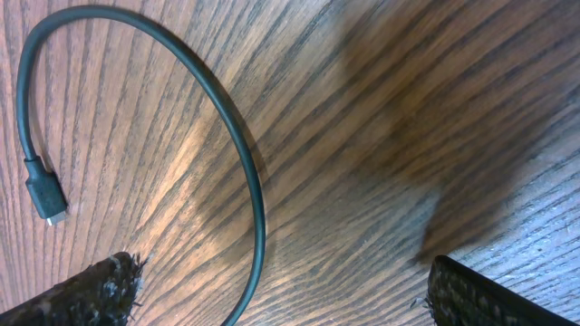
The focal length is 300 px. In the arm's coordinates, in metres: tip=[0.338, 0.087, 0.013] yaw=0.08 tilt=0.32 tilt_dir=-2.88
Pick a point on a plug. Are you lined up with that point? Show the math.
Plug: at (43, 185)
Where the gripper would land: (305, 226)
Offset right in the image ≈ -0.140 m
Offset up in the image ≈ -0.008 m (measured parallel to the ground, though from here the point appears above the landing spot)
Image right, in the arm's axes = (cos(yaw), sin(yaw)) = (cos(0.08), sin(0.08)) = (0.997, 0.080)
Image up, in the arm's axes = (-sin(yaw), cos(yaw)) = (-0.080, 0.997)
Move = offset right × image right + offset up × image up = -0.140 × (0.997, 0.080) + (-0.008) × (-0.080, 0.997) = (-0.139, -0.019) m
Target = tip + move = (0.338, 0.087) + (-0.139, -0.019) = (0.199, 0.068) m
Distance to move = √((-0.139)² + (-0.019)²) = 0.140 m
Lined up (within 0.02 m)? 0.140 ≥ 0.02, so no
